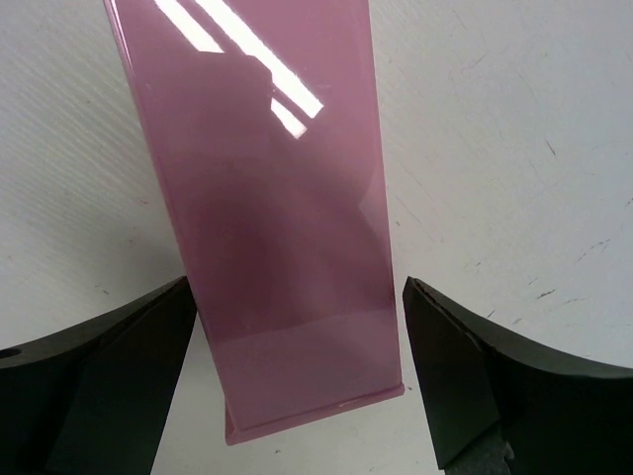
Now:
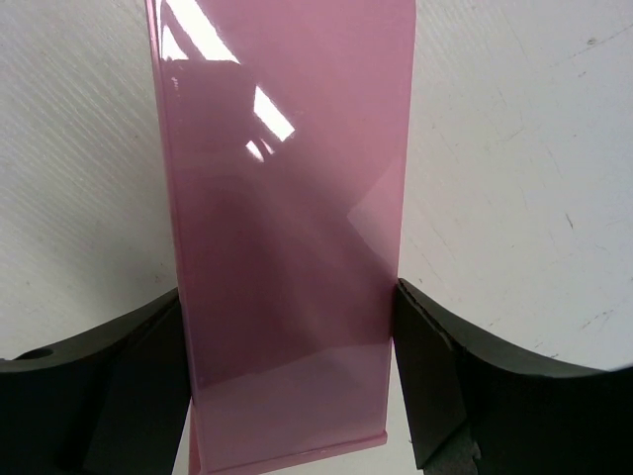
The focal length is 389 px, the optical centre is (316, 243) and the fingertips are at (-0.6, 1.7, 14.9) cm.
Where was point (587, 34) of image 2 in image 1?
out of view
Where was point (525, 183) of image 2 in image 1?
[497, 112]
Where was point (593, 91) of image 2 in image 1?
[561, 3]
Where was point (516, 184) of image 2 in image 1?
[488, 114]
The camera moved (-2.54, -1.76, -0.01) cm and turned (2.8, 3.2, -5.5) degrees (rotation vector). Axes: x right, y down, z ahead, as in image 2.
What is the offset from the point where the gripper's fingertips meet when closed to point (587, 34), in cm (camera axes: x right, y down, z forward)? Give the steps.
In image 1: out of view, so can't triangulate
Depth by eye: about 19.2 cm
Right of the camera: about 13.5 cm
Down from the camera: about -10.5 cm
From the fingertips = (right, down, depth) - fingertips = (13.5, -10.5, 19.2) - (-0.6, 1.7, 14.9) = (14.1, -12.2, 4.3) cm
Would closing now pinch that exact spot? no
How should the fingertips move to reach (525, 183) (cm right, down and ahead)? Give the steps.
In image 1: (497, 112)
Lens distortion: small
With the camera's turn undone = (497, 112) rotated by (-2.8, -3.2, 5.5) degrees = (479, 152)
Parallax in x = 479 - 525 = -46 px
Pixels from centre = 479 - 316 = 163 px
Depth = (focal length * move right - pixels from centre * move ahead) / parallax = (389 * (-2.54) - 163 * (-0.01)) / (-46) = (-988.06 - (-1.63)) / (-46) = -986.43 / (-46) = 21.4 cm
Right of the camera = (x - centre x) * depth / focal length = (525 - 316) * 21.4 / 389 = 11.5 cm
Down from the camera = (y - centre y) * depth / focal length = (183 - 243) * 21.4 / 389 = -3.3 cm
From the fingertips = (right, down, depth) - fingertips = (11.5, -3.3, 21.4) - (-0.6, 1.7, 14.9) = (12.1, -5.0, 6.5) cm
Would closing now pinch that exact spot? no
